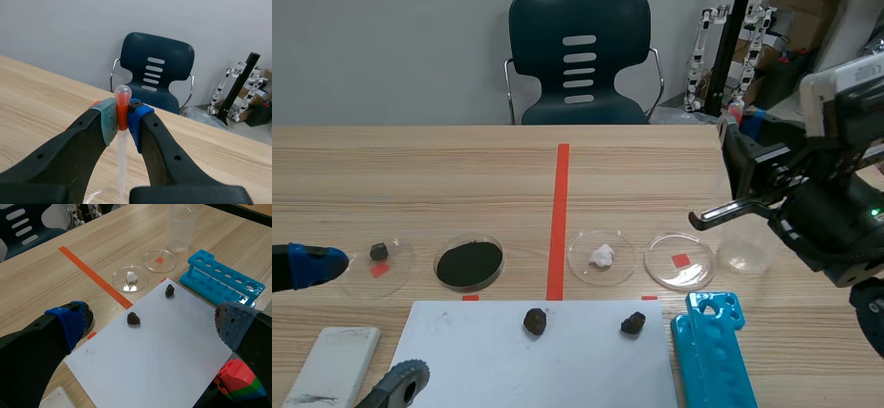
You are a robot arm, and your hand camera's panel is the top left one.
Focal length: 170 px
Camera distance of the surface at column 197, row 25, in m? 1.20
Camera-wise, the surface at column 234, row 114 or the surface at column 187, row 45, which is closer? surface at column 187, row 45
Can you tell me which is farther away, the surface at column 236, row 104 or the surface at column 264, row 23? surface at column 236, row 104
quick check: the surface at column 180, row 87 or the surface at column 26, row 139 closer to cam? surface at column 26, row 139
